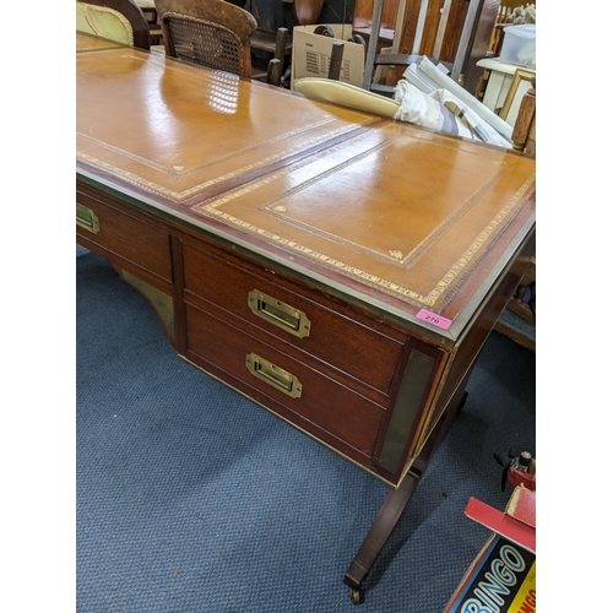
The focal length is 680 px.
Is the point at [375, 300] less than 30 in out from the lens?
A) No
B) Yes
A

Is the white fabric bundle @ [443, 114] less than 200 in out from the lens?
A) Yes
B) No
A

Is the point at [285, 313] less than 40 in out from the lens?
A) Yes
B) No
B

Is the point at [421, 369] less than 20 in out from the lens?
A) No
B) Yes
A

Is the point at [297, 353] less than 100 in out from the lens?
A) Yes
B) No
A

